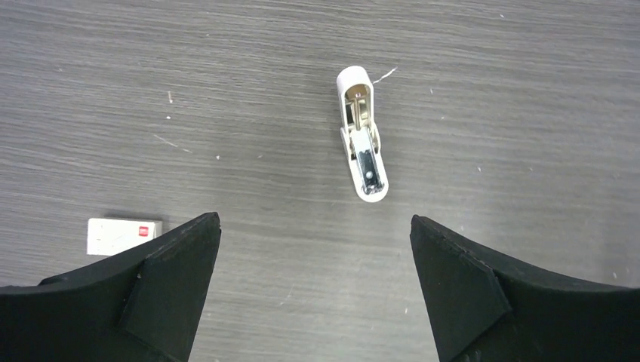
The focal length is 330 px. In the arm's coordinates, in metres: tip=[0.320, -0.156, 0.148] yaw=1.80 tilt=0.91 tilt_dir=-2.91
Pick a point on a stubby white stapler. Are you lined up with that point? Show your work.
Stubby white stapler: at (358, 130)
Where the gripper would land, going straight down: (314, 208)
Gap right in the image ≈ 0.034 m
Gap up in the image ≈ 0.062 m
Image right, in the arm's axes = (cos(yaw), sin(yaw)) = (cos(1.80), sin(1.80)) = (-0.227, 0.974)
Image up, in the arm's axes = (-sin(yaw), cos(yaw)) = (-0.974, -0.227)
Move = gap right × image right + gap up × image up = 0.034 × (-0.227, 0.974) + 0.062 × (-0.974, -0.227) = (-0.068, 0.019) m
Target = tip + move = (0.320, -0.156) + (-0.068, 0.019) = (0.252, -0.137) m
Length of the move = √((-0.068)² + 0.019²) = 0.071 m
Lined up (within 0.02 m)? 0.071 ≥ 0.02, so no
